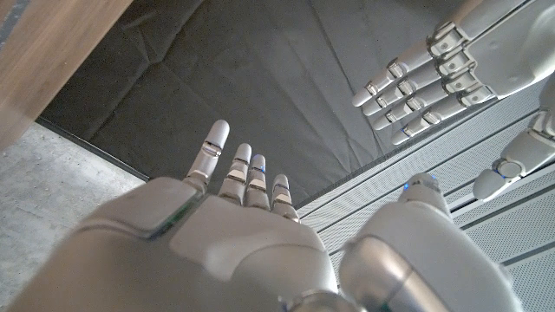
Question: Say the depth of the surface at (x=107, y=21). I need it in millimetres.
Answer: It's roughly 398 mm from the lens.

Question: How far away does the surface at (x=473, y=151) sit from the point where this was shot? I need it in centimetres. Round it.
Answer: 123 cm or so.

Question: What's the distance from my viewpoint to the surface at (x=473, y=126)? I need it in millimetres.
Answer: It's roughly 1280 mm from the lens.

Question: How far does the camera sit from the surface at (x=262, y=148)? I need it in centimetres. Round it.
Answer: It's about 70 cm away.

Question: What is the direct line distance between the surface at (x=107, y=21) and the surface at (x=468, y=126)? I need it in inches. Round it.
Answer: It's about 73 in.

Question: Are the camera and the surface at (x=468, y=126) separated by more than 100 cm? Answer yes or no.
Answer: yes

